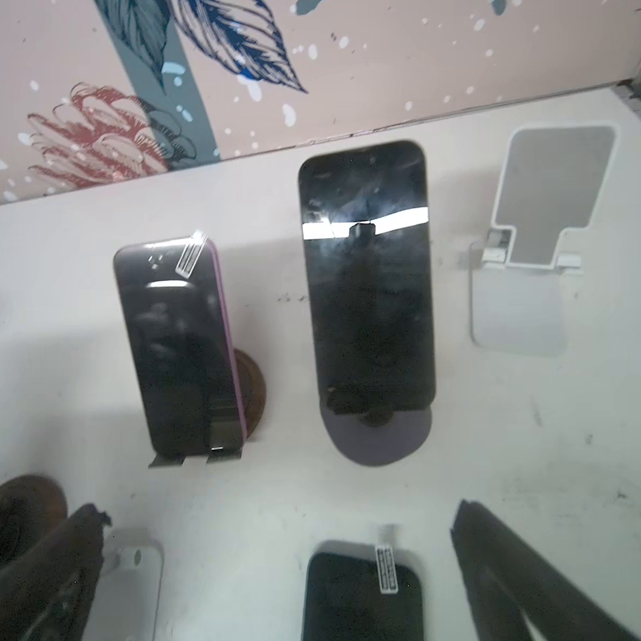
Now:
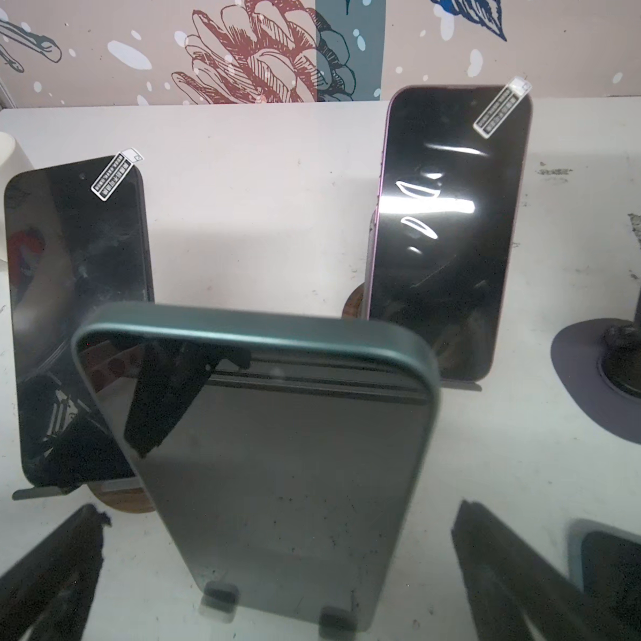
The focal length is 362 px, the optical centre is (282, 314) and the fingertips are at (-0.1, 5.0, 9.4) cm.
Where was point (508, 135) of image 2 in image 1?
[202, 272]
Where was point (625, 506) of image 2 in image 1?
[355, 522]
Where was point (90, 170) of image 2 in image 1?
out of view
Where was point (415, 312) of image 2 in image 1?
[178, 420]
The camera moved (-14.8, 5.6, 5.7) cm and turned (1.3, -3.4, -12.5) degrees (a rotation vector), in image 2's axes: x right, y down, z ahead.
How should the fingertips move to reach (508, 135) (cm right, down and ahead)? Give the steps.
In image 1: (202, 272)
Lens distortion: small
Corrected for the turn = (202, 272) rotated by (-1.3, 3.4, 12.5) degrees = (234, 267)
Shift in x = 234 - 508 = -274 px
Pixels from centre = 234 - 282 = -48 px
Depth = (focal length * move right - pixels from centre * move ahead) / shift = (362 * (-14.8) - (-48) * 5.7) / (-274) = (-5357.6 - (-273.6)) / (-274) = -5084 / (-274) = 18.6 cm
Right of the camera: about 11.7 cm
Down from the camera: about -8.7 cm
Offset = (right, down, depth) - fingertips = (11.7, -8.7, 18.6) - (-0.1, 5.0, 9.4) = (11.8, -13.7, 9.2) cm
Would closing now pinch that exact spot? no
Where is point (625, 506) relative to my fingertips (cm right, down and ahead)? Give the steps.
In image 1: (355, 522)
Lens distortion: small
Corrected for the turn = (355, 522) rotated by (-1.3, 3.4, 12.5) degrees = (330, 549)
Shift in x = 330 - 625 = -295 px
Pixels from centre = 330 - 282 = 48 px
Depth = (focal length * move right - pixels from centre * move ahead) / shift = (362 * (-14.8) - 48 * 5.7) / (-295) = (-5357.6 - 273.6) / (-295) = -5631.2 / (-295) = 19.1 cm
Right of the camera: about 18.2 cm
Down from the camera: about 9.6 cm
Offset = (right, down, depth) - fingertips = (18.2, 9.6, 19.1) - (-0.1, 5.0, 9.4) = (18.3, 4.6, 9.7) cm
Would closing now pinch that exact spot? no
